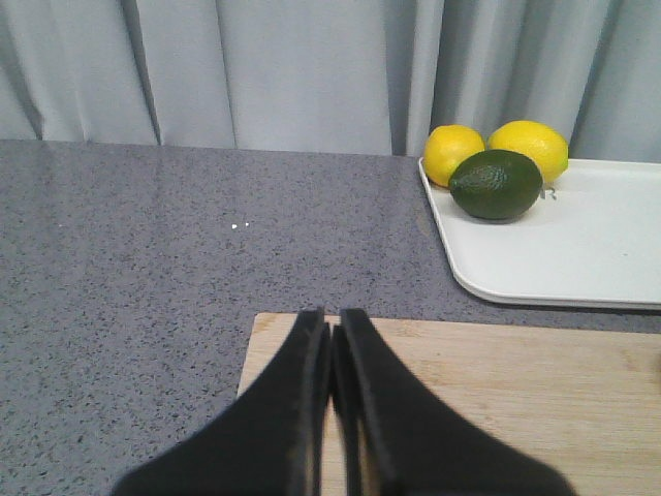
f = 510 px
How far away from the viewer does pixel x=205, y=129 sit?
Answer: It's roughly 60.6 centimeters from the lens.
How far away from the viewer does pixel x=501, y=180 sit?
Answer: It's roughly 45.3 centimeters from the lens.
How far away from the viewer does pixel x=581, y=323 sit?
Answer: It's roughly 36.9 centimeters from the lens.
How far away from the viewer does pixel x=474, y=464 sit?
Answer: It's roughly 6.1 centimeters from the lens.
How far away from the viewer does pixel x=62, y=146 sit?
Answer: It's roughly 60.1 centimeters from the lens.
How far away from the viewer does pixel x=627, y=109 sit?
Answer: It's roughly 62.2 centimeters from the lens.
